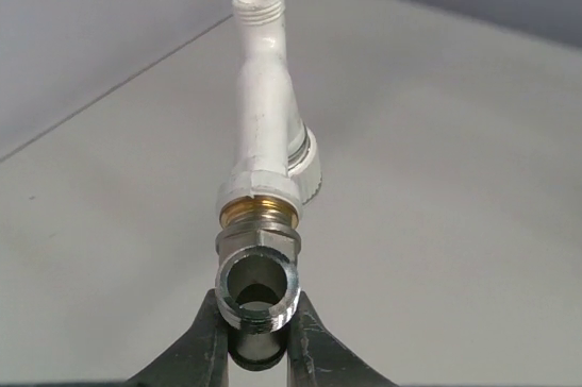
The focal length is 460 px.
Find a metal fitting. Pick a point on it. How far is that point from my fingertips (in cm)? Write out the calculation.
Where the fingertips would meet: pixel (262, 301), depth ≈ 14.9 cm
Metal fitting: pixel (260, 244), depth ≈ 12.4 cm
Forward = object depth − fingertip depth = 12.4 − 14.9 = -2.5 cm
Right of the fingertips ≈ 0.0 cm
Down from the fingertips ≈ -1.8 cm
Total distance = √(forward² + right² + down²) = √((-2.5)² + 0.0² + (-1.8)²) = 3.1 cm
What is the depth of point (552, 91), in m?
0.570
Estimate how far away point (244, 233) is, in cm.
12.8
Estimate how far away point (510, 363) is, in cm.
37.8
